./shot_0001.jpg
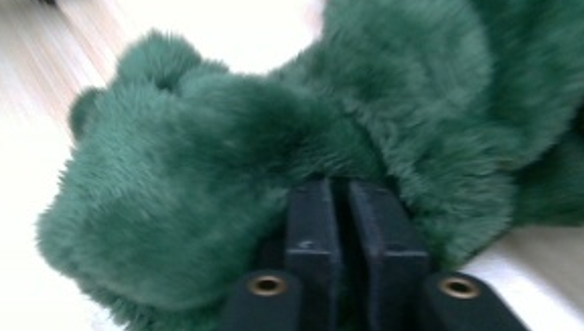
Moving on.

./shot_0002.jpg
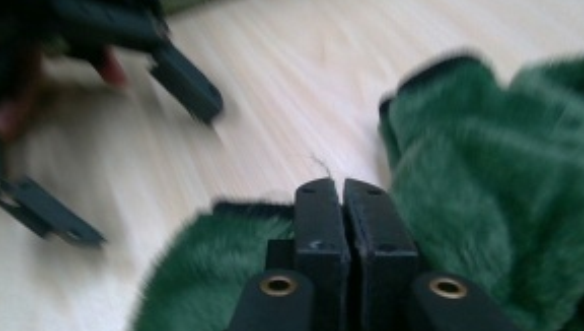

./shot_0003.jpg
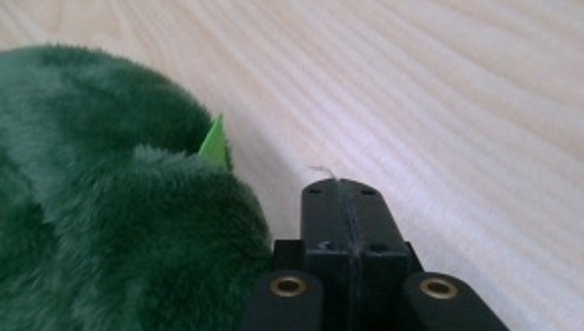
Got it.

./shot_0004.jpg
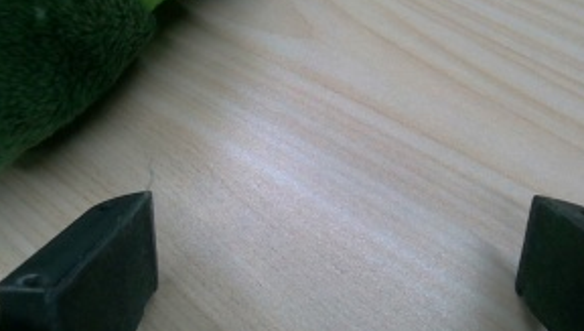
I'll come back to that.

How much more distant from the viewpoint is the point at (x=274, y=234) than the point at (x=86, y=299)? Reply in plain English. Roughly 4.6 centimeters farther from the camera.
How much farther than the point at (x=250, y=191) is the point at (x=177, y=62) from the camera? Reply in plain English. Estimated 2.3 centimeters.
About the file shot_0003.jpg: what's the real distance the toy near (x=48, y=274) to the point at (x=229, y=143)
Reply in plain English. About 8.0 centimeters, straight-line.
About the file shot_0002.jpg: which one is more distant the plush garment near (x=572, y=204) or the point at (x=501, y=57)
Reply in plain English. The more distant is the point at (x=501, y=57).
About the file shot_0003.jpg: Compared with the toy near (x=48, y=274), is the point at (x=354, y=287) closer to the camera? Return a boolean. true
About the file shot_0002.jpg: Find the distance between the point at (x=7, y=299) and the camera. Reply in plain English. About 18.3 centimeters.
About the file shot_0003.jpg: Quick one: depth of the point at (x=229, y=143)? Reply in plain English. Looks like 16.4 centimeters.
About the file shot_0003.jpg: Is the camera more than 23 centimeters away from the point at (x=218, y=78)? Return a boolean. false
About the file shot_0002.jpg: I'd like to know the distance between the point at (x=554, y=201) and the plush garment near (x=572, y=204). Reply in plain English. My estimate is 0.4 centimeters.
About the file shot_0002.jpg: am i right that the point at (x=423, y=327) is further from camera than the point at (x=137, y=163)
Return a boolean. false
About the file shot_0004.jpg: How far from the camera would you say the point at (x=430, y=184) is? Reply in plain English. Looks like 11.4 centimeters.
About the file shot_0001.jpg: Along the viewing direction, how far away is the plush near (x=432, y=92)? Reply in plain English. Its depth is about 10.5 centimeters.
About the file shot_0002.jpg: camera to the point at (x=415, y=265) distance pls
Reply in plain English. It's 7.5 centimeters away.
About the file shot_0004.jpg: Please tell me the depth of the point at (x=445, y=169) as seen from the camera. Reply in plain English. It's 11.6 centimeters away.
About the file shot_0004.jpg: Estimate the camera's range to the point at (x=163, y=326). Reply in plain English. Around 9.6 centimeters.
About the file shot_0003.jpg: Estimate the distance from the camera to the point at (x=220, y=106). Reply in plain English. It's 17.3 centimeters away.
